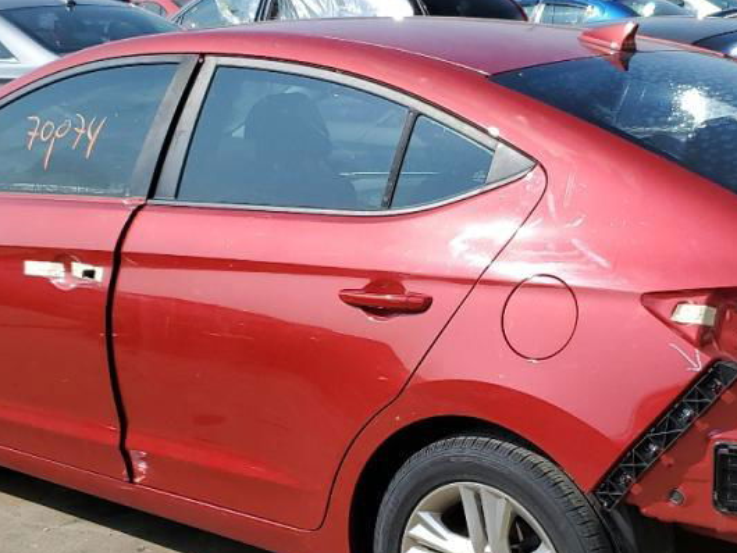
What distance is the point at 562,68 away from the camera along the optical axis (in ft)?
12.0

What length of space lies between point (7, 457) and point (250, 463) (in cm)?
116

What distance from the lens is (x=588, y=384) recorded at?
3.01 meters

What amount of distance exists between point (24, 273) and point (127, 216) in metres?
0.45

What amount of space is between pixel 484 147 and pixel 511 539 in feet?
3.06

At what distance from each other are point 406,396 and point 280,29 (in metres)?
1.29

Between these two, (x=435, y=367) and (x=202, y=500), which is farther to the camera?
(x=202, y=500)

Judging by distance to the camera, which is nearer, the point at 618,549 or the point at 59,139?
the point at 618,549

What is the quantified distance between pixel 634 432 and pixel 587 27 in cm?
170

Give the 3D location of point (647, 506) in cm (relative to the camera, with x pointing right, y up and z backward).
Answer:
(60, -50, -299)

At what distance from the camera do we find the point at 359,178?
3.59 meters

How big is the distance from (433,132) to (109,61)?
51.4 inches

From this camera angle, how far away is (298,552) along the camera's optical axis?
148 inches

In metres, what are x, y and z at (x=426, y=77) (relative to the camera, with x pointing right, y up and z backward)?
(0.15, 0.50, -3.55)

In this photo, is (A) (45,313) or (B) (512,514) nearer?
(B) (512,514)

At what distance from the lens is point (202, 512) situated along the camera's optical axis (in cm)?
396

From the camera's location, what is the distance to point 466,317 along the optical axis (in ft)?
10.6

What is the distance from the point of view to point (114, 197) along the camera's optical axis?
4.15 m

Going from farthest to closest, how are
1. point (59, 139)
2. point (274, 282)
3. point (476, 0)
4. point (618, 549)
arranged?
point (476, 0) → point (59, 139) → point (274, 282) → point (618, 549)

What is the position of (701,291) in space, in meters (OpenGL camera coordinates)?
(0.70, -0.03, -2.91)

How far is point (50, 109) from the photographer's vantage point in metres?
4.51

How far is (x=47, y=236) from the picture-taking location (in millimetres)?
4243

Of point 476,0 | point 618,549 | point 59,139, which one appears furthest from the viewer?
point 476,0
